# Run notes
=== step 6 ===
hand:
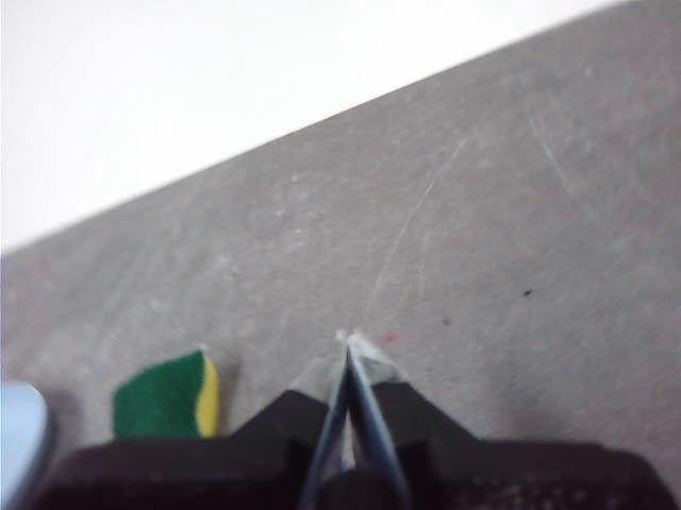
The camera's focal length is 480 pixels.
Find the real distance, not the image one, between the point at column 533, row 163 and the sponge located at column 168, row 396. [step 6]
Around 13.3 inches.
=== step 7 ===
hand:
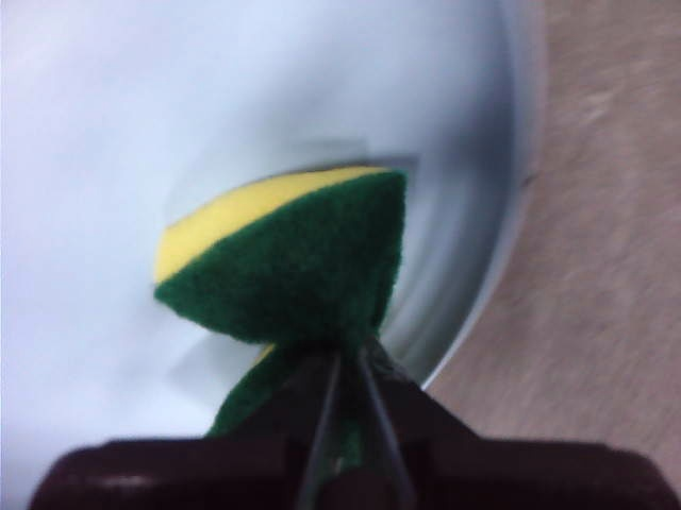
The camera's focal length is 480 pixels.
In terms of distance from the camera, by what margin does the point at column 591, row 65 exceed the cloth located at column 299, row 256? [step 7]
by 3.2 inches
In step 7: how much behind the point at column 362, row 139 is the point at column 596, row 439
The point at column 596, row 439 sits 1.7 inches further back.
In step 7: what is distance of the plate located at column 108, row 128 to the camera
It's 6.4 inches away.
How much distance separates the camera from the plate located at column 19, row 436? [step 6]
Estimated at 14.6 inches.
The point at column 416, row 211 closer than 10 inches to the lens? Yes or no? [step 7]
yes
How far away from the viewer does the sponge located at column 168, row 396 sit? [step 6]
11.5 inches or so.
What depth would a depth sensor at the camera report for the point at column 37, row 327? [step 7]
About 6.4 inches from the camera.
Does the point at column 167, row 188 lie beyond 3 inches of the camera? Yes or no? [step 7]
yes
